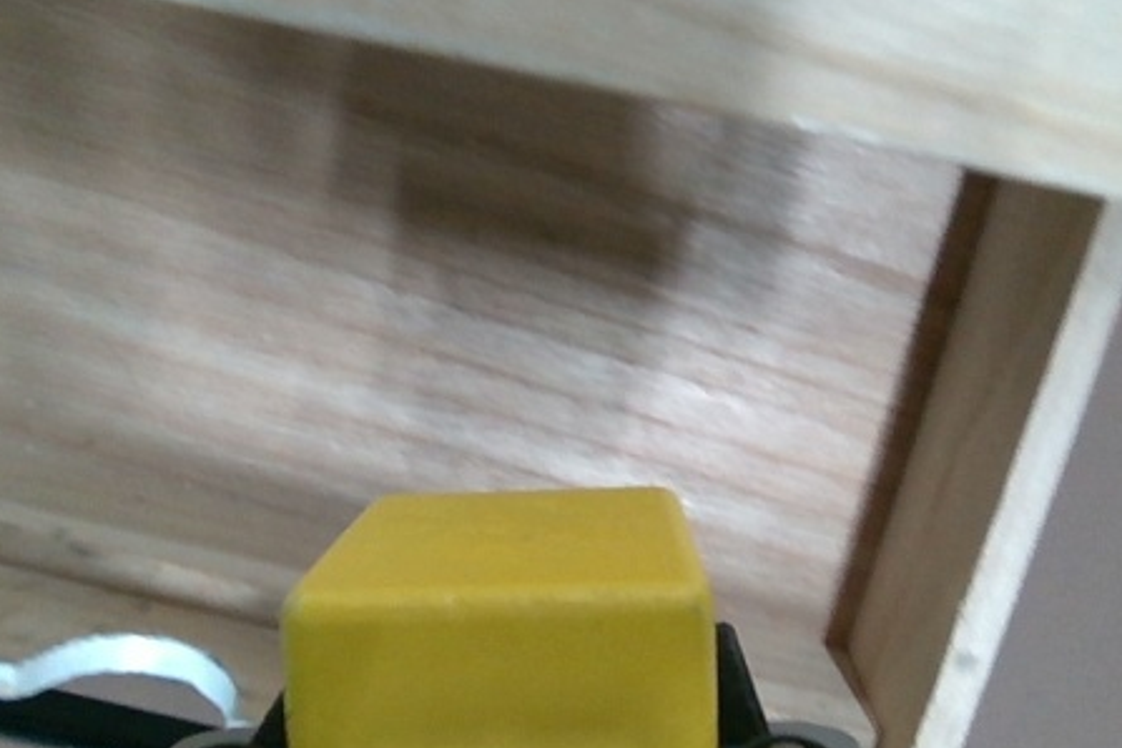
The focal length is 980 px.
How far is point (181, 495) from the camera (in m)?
0.24
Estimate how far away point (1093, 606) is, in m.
0.32
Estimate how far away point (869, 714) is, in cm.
22.2
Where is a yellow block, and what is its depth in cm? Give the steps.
Pixel: (503, 704)
Edges: (286, 712), (713, 700)
Apparent size = √((713 - 286)² + (712 - 700)²) = 427 px
Actual size ≈ 4.8 cm
Distance = focal length × actual size / apparent size = 980 × 4.8 / 427 = 11.0 cm
